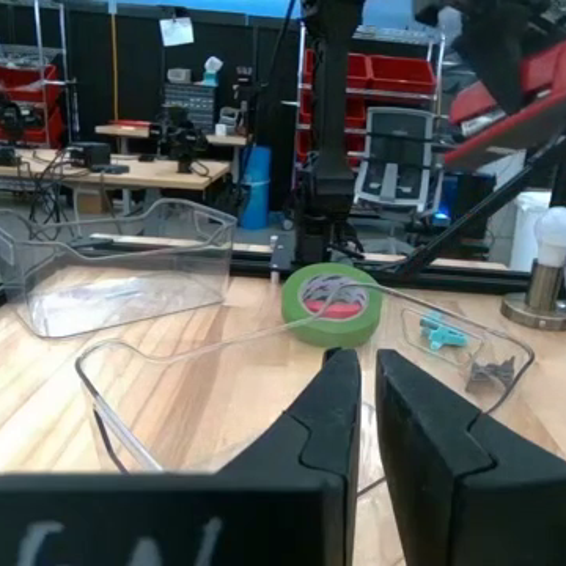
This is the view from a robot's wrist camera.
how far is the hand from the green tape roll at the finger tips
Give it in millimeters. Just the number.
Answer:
438
